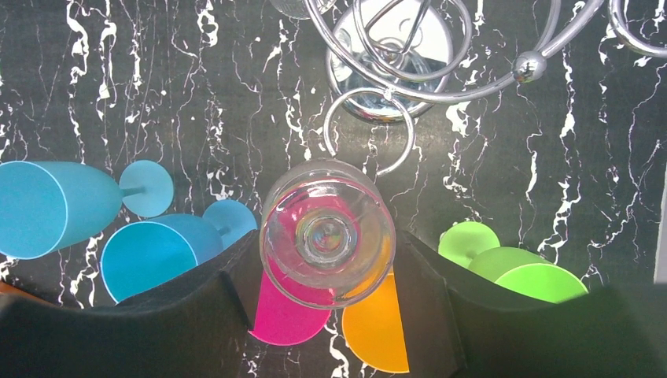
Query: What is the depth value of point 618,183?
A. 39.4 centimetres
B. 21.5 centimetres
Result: A.
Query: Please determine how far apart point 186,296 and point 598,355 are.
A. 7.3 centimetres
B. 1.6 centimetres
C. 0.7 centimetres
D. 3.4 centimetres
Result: A.
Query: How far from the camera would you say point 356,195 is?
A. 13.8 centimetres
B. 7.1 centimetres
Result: A.
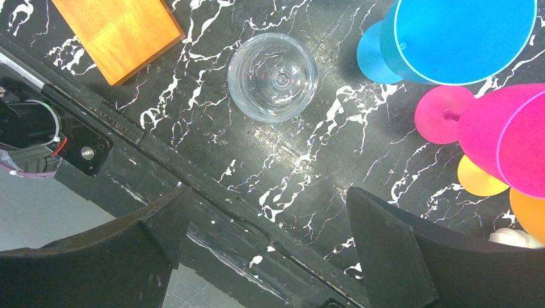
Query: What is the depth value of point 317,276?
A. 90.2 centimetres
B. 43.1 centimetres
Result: B.
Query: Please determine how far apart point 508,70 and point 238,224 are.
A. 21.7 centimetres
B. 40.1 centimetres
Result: B.
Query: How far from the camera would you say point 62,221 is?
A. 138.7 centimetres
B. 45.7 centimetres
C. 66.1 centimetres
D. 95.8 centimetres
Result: B.
